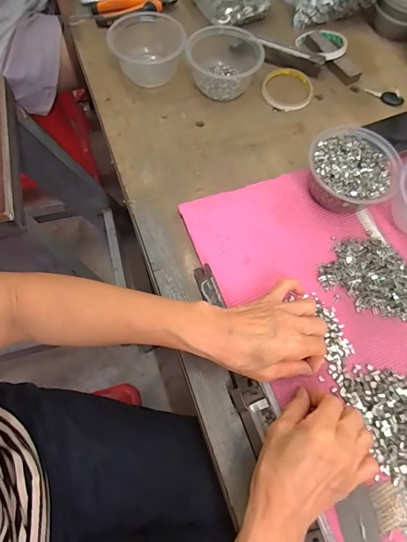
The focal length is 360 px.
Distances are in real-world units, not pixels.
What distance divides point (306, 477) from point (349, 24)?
2.420 feet

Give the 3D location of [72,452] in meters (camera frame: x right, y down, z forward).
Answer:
(-0.158, 0.217, 0.453)

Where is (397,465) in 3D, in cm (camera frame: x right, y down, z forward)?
(19.0, 18.9, 36.4)

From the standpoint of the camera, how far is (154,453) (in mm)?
479

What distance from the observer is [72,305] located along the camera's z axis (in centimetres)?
34.7

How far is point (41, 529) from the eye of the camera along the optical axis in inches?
16.04

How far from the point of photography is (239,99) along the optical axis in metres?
0.551

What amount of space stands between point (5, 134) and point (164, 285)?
377 mm

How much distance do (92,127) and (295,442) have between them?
4.560 ft

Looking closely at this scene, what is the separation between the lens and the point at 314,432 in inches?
12.16

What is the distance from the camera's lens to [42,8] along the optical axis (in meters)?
0.824

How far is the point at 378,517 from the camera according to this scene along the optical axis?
0.352m

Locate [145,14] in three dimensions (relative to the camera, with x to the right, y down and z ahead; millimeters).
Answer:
(-90, -402, 528)

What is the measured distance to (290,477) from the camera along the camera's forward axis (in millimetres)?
295

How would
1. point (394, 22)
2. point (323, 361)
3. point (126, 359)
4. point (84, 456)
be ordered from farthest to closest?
point (126, 359), point (394, 22), point (84, 456), point (323, 361)

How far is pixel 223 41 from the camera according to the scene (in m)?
0.545

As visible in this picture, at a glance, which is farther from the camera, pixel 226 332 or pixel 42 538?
pixel 42 538

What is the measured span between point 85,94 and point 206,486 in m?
1.385

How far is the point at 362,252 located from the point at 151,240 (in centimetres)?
26.7

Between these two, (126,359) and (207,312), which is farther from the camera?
(126,359)

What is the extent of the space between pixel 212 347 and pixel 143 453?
9.00 inches

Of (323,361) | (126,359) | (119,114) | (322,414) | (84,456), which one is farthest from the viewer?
(126,359)

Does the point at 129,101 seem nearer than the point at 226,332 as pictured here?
No
